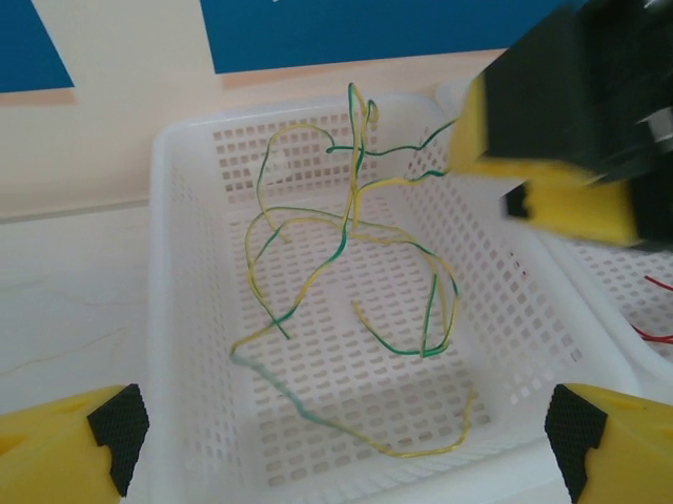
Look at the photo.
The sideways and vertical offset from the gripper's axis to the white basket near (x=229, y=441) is 0.073m left and 0.157m down.
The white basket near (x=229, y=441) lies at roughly 0.270m from the camera.
